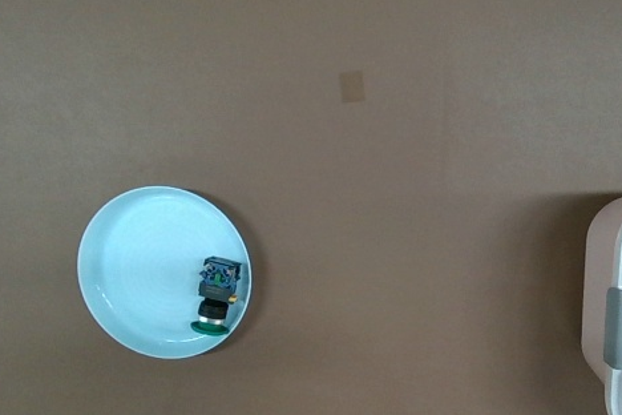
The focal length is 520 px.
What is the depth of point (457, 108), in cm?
52.3
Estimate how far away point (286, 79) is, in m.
0.522
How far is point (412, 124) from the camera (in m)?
0.526
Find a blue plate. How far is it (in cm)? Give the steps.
Position in the image: (146, 242)
Opposite edges: (164, 186), (164, 358)
Apparent span = 358 - 186 = 172 px
Actual span ≈ 18.6 cm
Distance from the camera = focal length * actual span / apparent span = 520 * 18.6 / 172 = 56.2 cm
